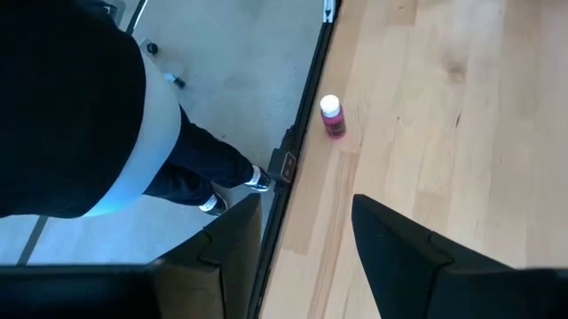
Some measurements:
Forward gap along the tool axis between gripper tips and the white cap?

About 31.4 cm along the axis.

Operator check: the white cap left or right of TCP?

I'd say right.

